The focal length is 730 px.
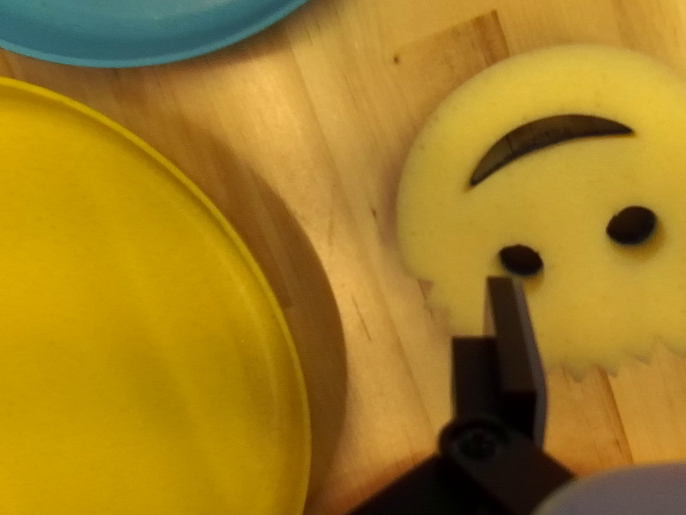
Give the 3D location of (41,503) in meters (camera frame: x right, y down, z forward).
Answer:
(-0.134, 0.111, 0.334)

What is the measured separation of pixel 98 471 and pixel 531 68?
24.8 cm

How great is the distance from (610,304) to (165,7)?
181mm

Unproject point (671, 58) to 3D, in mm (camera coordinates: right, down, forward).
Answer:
(105, -63, 222)

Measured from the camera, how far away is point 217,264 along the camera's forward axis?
28.2 cm

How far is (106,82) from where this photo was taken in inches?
11.04

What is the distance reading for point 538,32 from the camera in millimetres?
233

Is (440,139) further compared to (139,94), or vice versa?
(139,94)

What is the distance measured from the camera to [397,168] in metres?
0.256

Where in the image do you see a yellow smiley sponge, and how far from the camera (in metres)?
(577, 169), 0.202 metres

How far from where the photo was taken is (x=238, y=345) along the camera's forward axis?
28.8 centimetres

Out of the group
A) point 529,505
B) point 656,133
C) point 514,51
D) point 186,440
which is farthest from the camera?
point 186,440

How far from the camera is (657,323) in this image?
0.673 feet

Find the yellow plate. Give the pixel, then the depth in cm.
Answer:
(21, 361), 31.9 cm

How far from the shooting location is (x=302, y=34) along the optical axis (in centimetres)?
25.6

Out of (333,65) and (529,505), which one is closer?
(529,505)

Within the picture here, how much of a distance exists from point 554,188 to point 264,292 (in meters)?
0.108

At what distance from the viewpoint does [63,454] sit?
0.325 metres

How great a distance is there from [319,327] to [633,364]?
0.118 meters
